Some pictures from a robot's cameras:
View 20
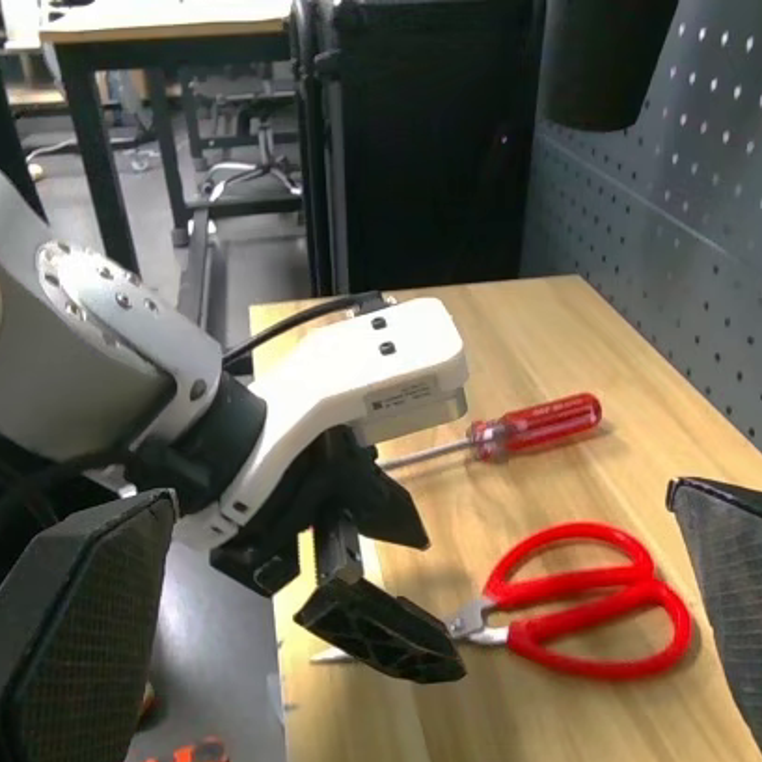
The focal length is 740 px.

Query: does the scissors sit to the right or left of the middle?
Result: Right.
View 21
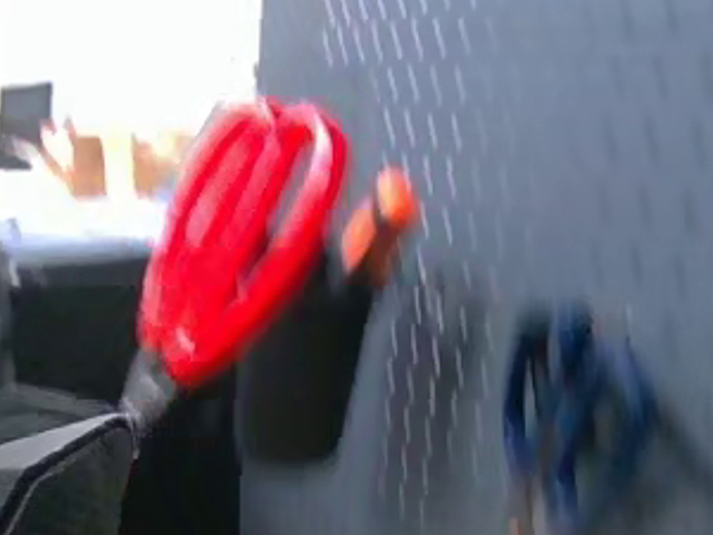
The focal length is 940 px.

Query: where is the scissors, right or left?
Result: Left.
